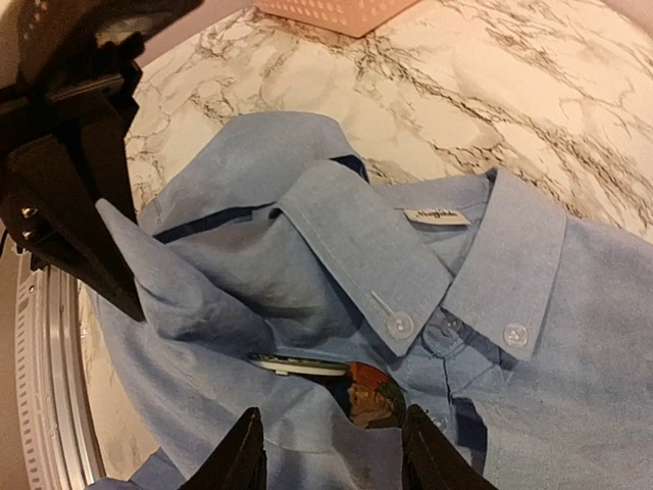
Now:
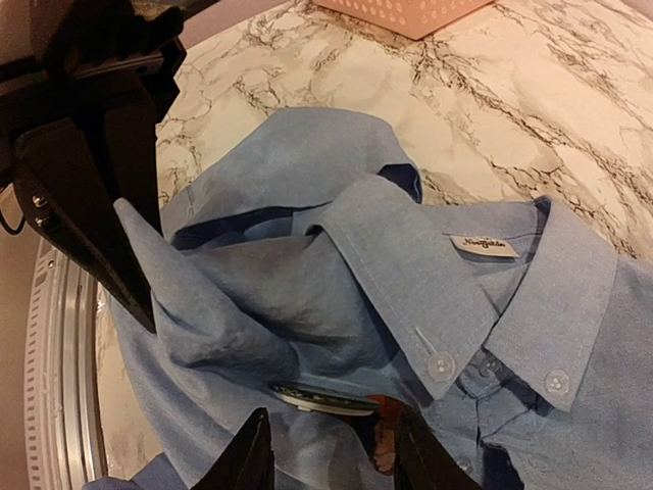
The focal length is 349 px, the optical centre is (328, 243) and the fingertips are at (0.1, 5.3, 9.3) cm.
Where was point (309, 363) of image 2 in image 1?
[283, 337]
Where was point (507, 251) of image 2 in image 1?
[459, 220]
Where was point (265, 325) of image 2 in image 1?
[238, 298]
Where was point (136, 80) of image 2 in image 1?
[103, 99]
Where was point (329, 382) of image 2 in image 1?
[303, 352]
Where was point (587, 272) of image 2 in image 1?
[536, 231]
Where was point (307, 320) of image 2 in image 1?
[274, 293]
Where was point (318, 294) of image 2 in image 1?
[281, 268]
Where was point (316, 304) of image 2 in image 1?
[281, 278]
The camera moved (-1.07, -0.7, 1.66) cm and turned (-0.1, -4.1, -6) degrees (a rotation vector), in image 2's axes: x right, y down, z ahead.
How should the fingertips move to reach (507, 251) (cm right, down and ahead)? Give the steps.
Same point in image 1: (459, 220)
Lens distortion: too large to triangulate
Depth ≈ 14.8 cm
Right of the camera ≈ 8.4 cm
Down from the camera ≈ 0.4 cm
From the fingertips = (right, down, depth) - fingertips = (8.4, 0.4, 14.8) - (0.1, 5.3, 9.3) = (8.3, -4.9, 5.5) cm
Would the fingertips close on that exact spot? no
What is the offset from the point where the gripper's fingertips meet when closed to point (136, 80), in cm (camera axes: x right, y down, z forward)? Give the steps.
Same point in image 1: (103, 99)
Lens distortion: too large to triangulate
Depth ≈ 9.8 cm
Right of the camera ≈ -6.6 cm
Down from the camera ≈ -5.6 cm
From the fingertips = (right, down, depth) - fingertips = (-6.6, -5.6, 9.8) - (0.1, 5.3, 9.3) = (-6.7, -10.9, 0.5) cm
Would the fingertips close on that exact spot? no
